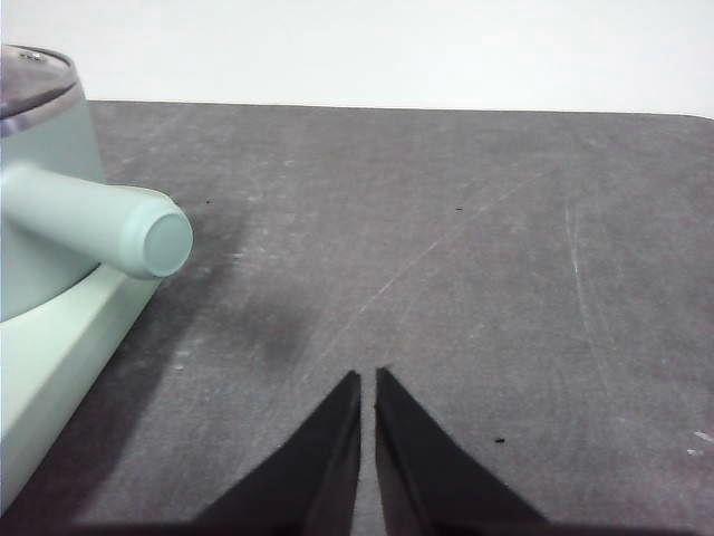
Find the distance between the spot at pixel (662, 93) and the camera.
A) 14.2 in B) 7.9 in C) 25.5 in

C

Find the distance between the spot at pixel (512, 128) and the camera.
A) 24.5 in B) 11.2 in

A

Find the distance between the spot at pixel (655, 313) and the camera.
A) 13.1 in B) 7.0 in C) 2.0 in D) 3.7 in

A

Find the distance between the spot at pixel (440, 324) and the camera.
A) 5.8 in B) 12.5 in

B

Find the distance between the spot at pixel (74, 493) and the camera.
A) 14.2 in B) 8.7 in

B

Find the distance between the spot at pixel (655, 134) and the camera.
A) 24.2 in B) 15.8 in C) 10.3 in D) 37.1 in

A

